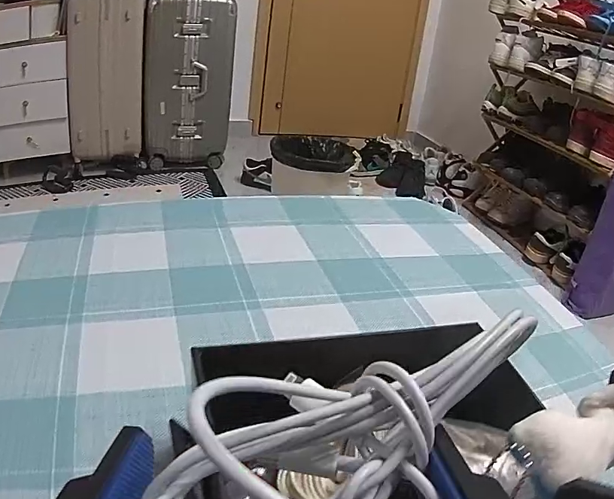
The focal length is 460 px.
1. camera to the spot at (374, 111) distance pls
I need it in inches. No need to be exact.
Approximately 98in
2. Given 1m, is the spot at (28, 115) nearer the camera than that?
No
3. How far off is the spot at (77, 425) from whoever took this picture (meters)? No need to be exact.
Approximately 0.24m
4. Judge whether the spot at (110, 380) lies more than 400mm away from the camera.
No
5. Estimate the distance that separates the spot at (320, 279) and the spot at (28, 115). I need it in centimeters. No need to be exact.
Approximately 159cm
